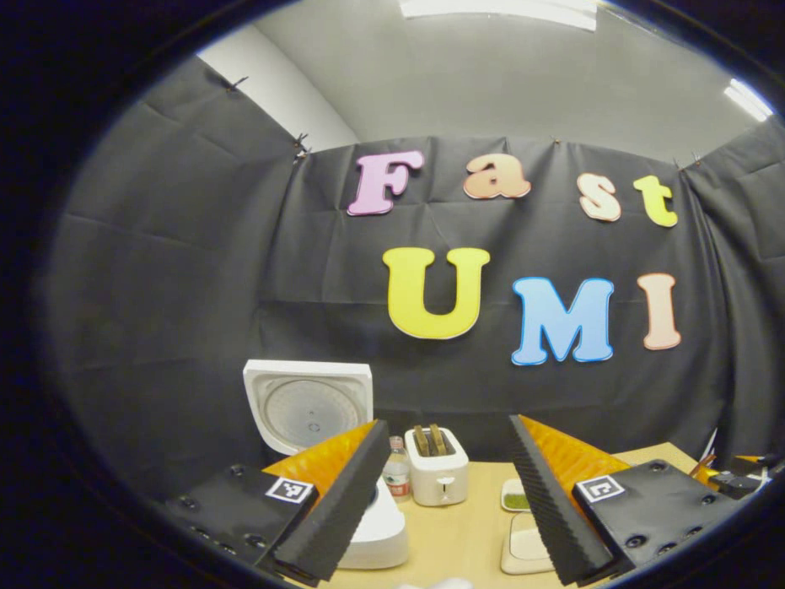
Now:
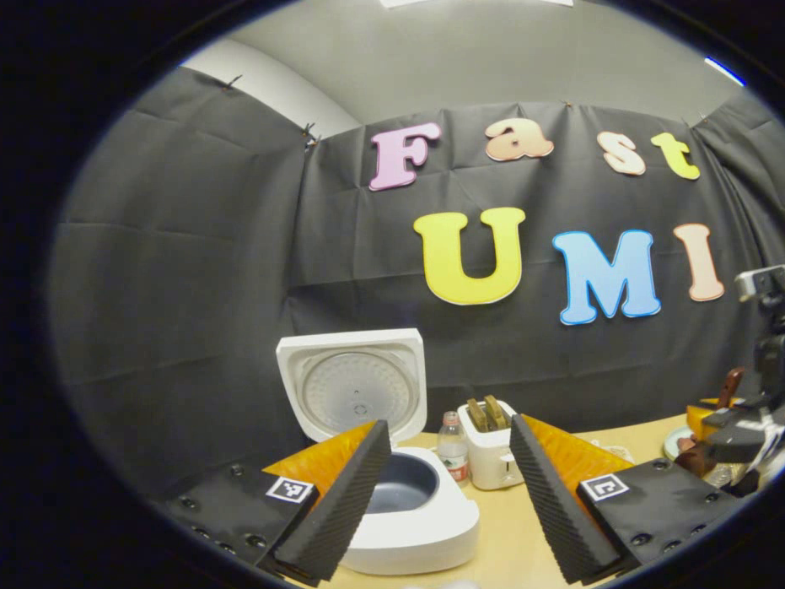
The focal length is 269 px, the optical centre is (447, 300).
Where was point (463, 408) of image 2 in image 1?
[410, 433]
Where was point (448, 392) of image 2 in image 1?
[401, 415]
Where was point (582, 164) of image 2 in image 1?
[556, 207]
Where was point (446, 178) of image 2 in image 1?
[421, 211]
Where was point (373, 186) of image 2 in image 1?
[351, 210]
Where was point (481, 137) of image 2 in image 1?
[462, 171]
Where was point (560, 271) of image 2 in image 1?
[517, 314]
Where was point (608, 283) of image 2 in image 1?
[562, 328]
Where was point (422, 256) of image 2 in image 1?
[387, 288]
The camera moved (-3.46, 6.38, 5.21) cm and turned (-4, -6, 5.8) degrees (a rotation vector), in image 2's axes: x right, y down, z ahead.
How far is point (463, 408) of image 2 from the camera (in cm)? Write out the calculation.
Match in image 1: (410, 433)
Lens distortion: too large to triangulate
Depth by eye ≈ 63.6 cm
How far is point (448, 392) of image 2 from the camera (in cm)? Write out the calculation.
Match in image 1: (401, 415)
Lens distortion: too large to triangulate
Depth by eye ≈ 83.5 cm
